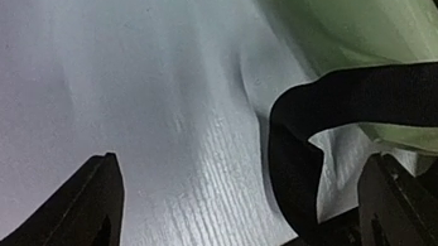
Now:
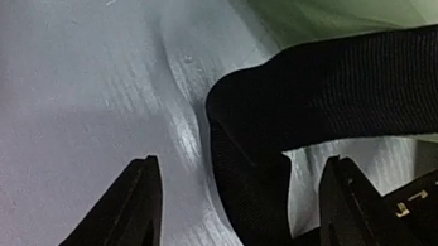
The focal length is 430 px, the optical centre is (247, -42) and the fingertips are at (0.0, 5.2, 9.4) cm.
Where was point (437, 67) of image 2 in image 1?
[424, 89]
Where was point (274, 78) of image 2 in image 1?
[317, 92]
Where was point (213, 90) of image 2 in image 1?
[275, 103]
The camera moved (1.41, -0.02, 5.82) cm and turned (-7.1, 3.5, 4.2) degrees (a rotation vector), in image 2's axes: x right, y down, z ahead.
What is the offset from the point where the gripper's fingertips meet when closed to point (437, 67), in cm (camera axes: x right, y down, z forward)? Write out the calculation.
Same point in image 1: (424, 89)
Lens distortion: too large to triangulate
Depth by eye ≈ 8.6 cm
Right of the camera ≈ 4.1 cm
Down from the camera ≈ 2.4 cm
Offset = (right, down, depth) − fingertips = (4.1, 2.4, 8.6) − (0.0, 5.2, 9.4) = (4.1, -2.8, -0.8) cm
Between the fingers? no
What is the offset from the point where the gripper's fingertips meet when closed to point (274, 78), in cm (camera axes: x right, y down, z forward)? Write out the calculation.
Same point in image 1: (317, 92)
Lens distortion: small
Without the rotation = (317, 92) rotated by (7.1, -3.5, -4.2) degrees = (296, 30)
Parallax in y = 30 − 78 = -48 px
Pixels from centre = 30 − (-42) = 72 px
Depth = (focal length × move down − pixels from centre × move ahead) / parallax = (430 × (-0.02) − 72 × 5.82) / (-48) = (-8.6 − 419.04) / (-48) = -427.64 / (-48) = 8.9 cm
Right of the camera = (x − centre x) × depth / focal length = (274 − 247) × 8.9 / 430 = 0.6 cm
Down from the camera = (y − centre y) × depth / focal length = (78 − (-42)) × 8.9 / 430 = 2.5 cm
Offset = (right, down, depth) − fingertips = (0.6, 2.5, 8.9) − (0.0, 5.2, 9.4) = (0.6, -2.7, -0.5) cm
Between the fingers? no
